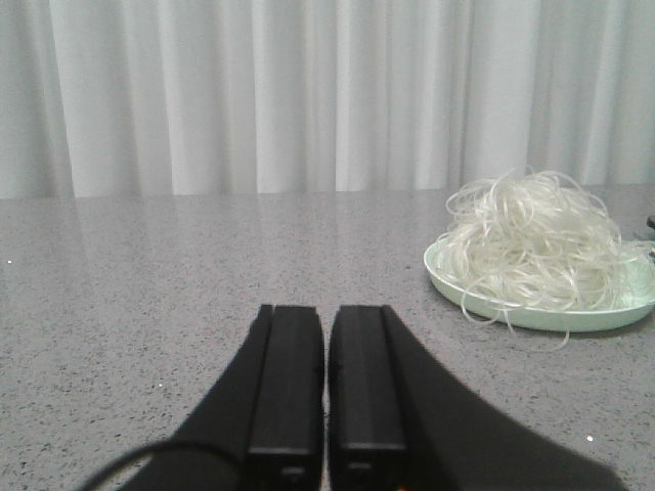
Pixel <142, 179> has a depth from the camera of 81.2 centimetres.
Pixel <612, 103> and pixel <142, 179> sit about 74.7 centimetres from each other.
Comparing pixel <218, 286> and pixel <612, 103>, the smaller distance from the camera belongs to pixel <218, 286>.
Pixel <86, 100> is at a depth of 75.5 centimetres.
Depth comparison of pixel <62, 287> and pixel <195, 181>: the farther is pixel <195, 181>.
